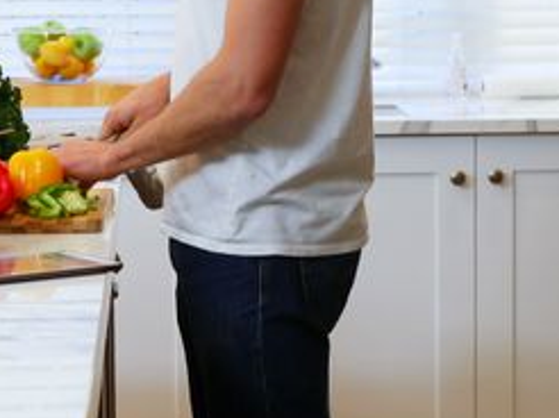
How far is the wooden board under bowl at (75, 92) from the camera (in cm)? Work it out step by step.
Edge pixels: (16, 85), (137, 85)
Actual size ≈ 24.4 cm
Size in the image = 137 - 16 = 121 px
Focal length ≈ 1910 px
Distance = focal length · actual size / size in the image = 1910 · 24.4 / 121 = 385.2 cm
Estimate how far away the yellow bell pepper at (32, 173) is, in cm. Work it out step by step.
Edge pixels: (10, 181), (59, 160)
Actual size ≈ 6.2 cm
Size in the image = √((59 - 10)² + (181 - 160)²) = 53 px
Distance = focal length · actual size / size in the image = 1910 · 6.2 / 53 = 223.4 cm
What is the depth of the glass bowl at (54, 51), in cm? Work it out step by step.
Edge pixels: (16, 43), (103, 43)
Actual size ≈ 17.4 cm
Size in the image = 103 - 16 = 87 px
Distance = focal length · actual size / size in the image = 1910 · 17.4 / 87 = 382.0 cm
